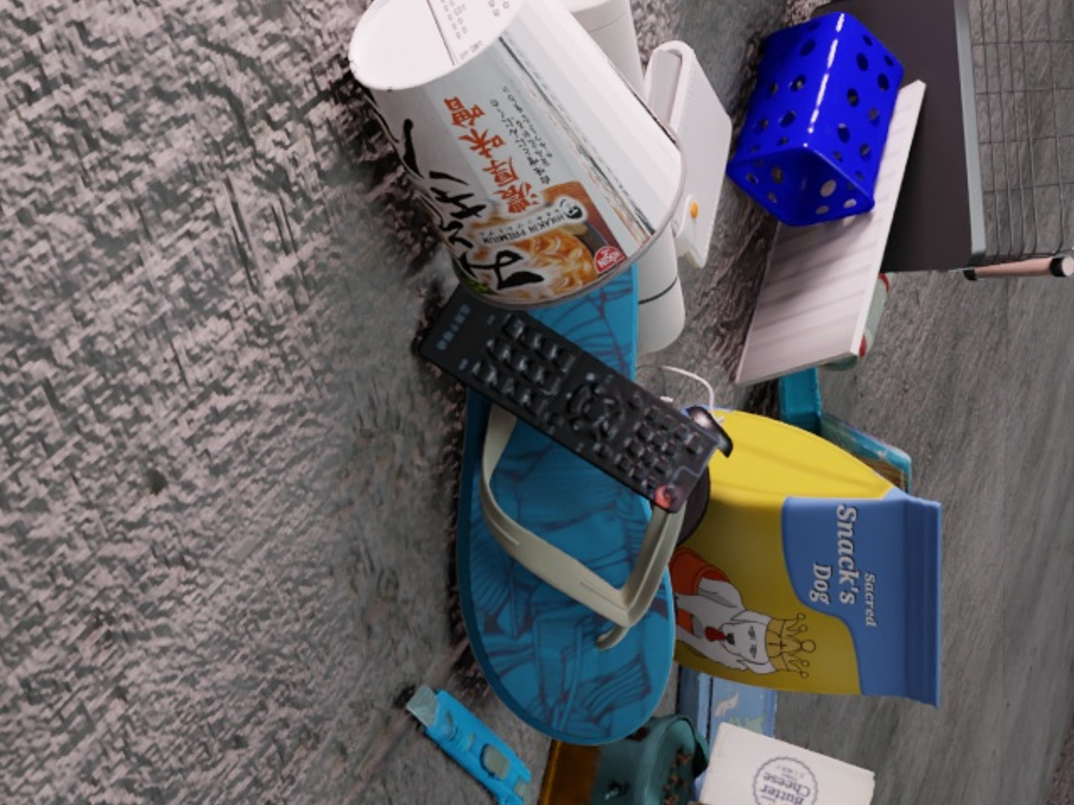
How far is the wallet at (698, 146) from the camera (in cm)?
93.9
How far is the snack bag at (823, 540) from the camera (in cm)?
99.1
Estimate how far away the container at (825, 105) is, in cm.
108.4
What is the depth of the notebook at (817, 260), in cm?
111.8
